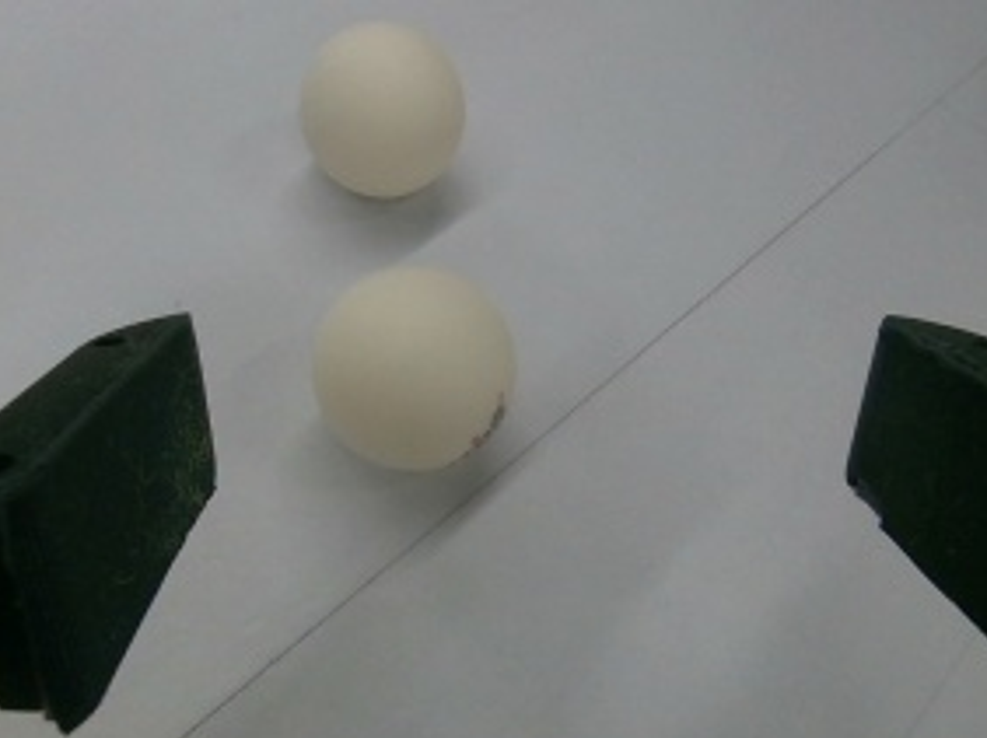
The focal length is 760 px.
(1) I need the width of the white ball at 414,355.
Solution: I'd say 3.7 centimetres.
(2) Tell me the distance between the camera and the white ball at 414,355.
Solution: Maybe 13.6 centimetres.
